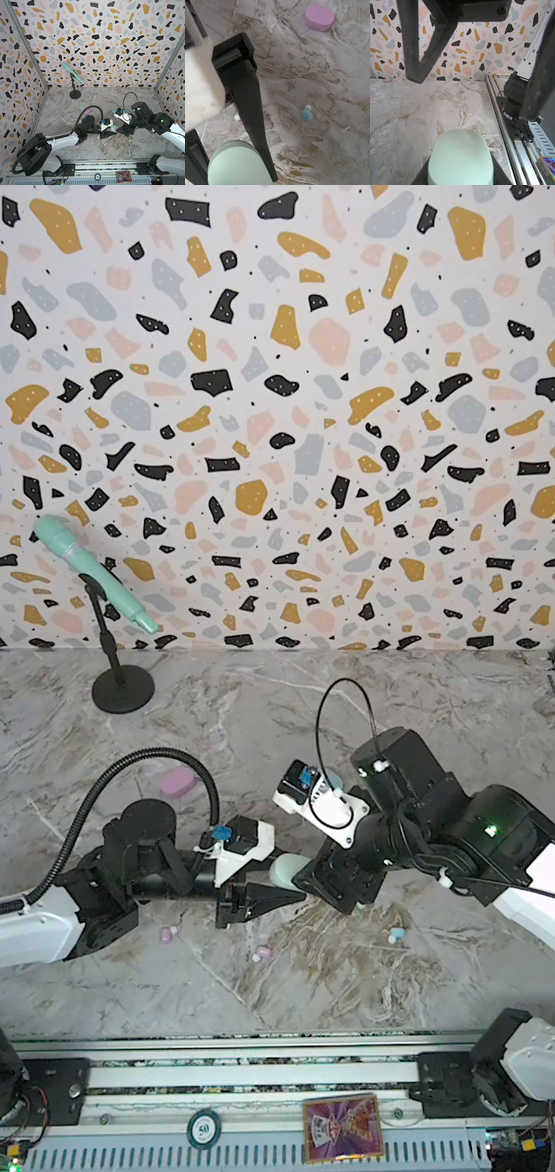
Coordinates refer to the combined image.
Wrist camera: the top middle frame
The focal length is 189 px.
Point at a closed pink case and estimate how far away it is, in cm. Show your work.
Location: (319, 17)
Edges: (305, 12), (333, 23)
Span in the image = sqrt((333 - 305)^2 + (23 - 12)^2) = 30 px
Actual span ≈ 5.9 cm
Distance = focal length * actual span / span in the image = 189 * 5.9 / 30 = 37.2 cm
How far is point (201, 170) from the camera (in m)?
0.133
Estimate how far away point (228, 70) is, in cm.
12.7
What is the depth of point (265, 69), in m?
0.386
